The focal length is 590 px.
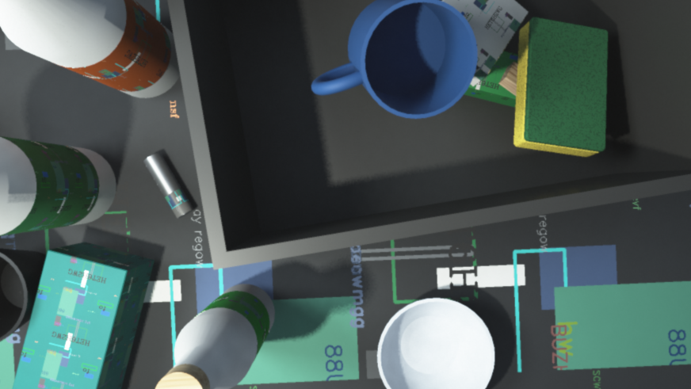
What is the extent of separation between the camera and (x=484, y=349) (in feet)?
1.820

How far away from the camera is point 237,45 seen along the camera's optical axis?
57.9 cm

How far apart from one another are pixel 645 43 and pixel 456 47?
170 mm

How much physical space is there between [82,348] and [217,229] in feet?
0.665

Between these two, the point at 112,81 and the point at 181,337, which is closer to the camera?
the point at 181,337

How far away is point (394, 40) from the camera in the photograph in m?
0.477

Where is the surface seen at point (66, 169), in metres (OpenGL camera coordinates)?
(-0.231, 0.021, -0.485)

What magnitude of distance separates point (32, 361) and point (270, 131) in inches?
11.67

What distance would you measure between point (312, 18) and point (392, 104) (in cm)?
18.1

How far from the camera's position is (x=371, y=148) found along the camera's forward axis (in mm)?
581

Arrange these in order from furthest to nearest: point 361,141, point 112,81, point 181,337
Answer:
point 361,141, point 112,81, point 181,337

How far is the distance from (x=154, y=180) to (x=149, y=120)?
2.46 inches

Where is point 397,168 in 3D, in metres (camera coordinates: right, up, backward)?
(0.051, 0.026, -0.581)

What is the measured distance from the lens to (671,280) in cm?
58.5

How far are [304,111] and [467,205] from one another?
0.198 metres

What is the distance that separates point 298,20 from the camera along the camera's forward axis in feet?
1.899

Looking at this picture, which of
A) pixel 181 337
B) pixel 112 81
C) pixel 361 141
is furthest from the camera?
pixel 361 141

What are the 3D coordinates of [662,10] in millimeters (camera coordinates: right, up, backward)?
(248, 144, -457)

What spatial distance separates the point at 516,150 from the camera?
580 mm

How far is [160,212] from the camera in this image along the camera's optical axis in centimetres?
58.5

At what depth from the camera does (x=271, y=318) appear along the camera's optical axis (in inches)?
22.02

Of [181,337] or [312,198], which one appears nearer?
[181,337]

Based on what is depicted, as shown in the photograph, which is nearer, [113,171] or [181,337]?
[181,337]
